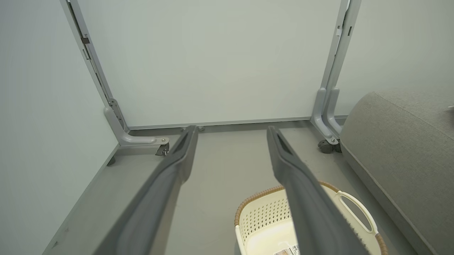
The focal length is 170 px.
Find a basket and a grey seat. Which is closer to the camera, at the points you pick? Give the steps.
Basket: at (264, 222), depth ≈ 49.9 cm
Grey seat: at (398, 134), depth ≈ 44.7 cm
Comparison: 44.7 < 49.9
Answer: grey seat
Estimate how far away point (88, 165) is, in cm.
57.5
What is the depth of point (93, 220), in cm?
56.2
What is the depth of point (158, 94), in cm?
77.7
